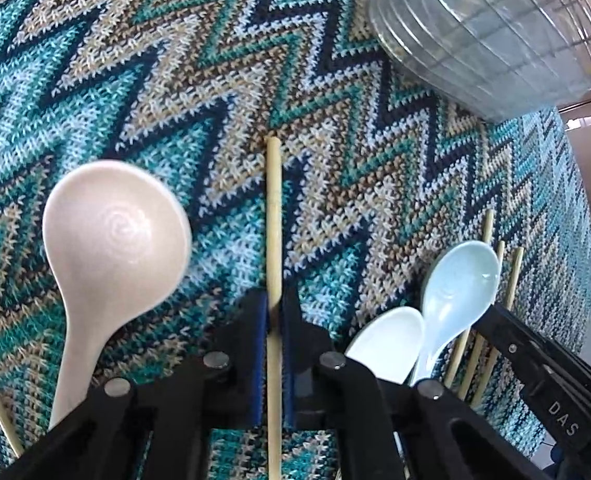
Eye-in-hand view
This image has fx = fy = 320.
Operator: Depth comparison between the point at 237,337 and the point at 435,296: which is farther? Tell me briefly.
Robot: The point at 435,296, by depth.
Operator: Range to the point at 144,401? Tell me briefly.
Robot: The camera is 6.4cm from the point at 144,401.
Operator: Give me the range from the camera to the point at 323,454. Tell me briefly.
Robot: Around 13.2cm.
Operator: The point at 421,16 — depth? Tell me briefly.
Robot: That's 12.0cm.
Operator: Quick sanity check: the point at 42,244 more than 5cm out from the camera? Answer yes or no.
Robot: yes
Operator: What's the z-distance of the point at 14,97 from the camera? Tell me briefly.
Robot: Depth: 8.0cm.
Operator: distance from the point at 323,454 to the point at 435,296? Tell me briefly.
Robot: Close to 9.5cm.
